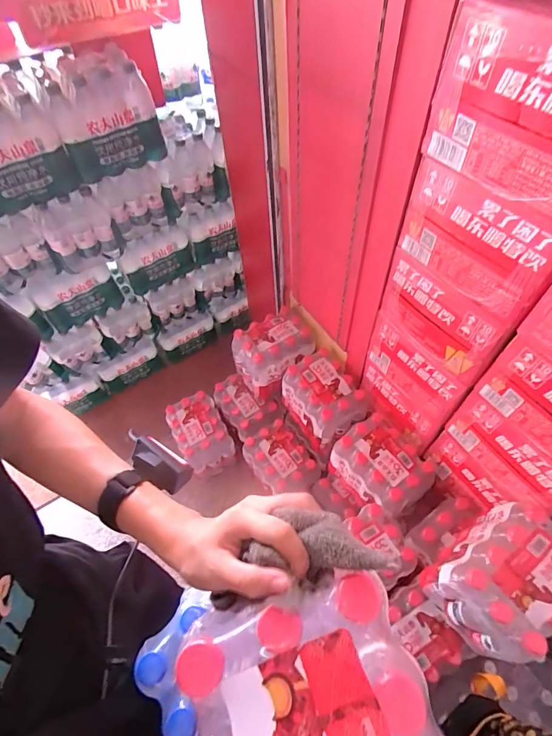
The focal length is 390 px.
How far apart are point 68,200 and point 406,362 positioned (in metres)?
0.971

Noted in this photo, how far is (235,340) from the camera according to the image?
52.41 inches

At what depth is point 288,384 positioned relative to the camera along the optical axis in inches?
49.67

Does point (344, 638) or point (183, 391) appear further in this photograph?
point (183, 391)

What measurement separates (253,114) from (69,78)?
0.504m

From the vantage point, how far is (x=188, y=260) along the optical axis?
1.457m

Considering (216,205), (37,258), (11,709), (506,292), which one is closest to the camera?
(11,709)

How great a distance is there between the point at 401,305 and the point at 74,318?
1.076 m

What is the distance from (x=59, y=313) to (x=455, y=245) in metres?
1.205

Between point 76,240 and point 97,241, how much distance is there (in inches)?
2.29

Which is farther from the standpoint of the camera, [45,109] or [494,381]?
[45,109]

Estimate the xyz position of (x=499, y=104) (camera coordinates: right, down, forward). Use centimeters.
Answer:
(27.4, -32.3, 48.0)

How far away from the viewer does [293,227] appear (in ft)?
3.744

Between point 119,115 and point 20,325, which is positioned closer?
point 20,325

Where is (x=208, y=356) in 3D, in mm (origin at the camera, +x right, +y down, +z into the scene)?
(-333, -55, 1931)

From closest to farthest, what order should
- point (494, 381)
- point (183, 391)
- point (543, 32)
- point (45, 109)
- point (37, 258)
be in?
1. point (543, 32)
2. point (494, 381)
3. point (45, 109)
4. point (37, 258)
5. point (183, 391)

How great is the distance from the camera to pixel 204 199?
1289 mm

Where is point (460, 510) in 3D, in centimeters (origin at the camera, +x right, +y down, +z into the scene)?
(47.0, 36.3, 100.0)

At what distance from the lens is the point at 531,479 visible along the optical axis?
0.783m

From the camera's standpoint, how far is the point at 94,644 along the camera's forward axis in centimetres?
44.0

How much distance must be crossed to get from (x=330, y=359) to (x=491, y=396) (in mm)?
538

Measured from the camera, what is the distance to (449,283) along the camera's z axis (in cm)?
70.5

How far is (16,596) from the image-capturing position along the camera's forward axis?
1.084ft
